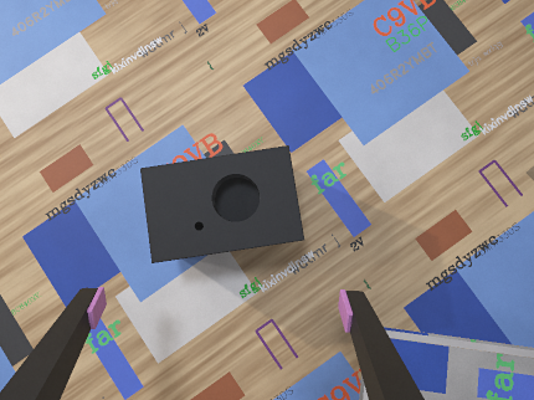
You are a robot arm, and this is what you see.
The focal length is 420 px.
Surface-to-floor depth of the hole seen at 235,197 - 16 millimeters
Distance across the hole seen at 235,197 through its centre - 24 millimeters
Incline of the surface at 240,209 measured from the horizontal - 0 deg
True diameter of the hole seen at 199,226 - 4 millimeters
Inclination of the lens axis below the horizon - 86 deg
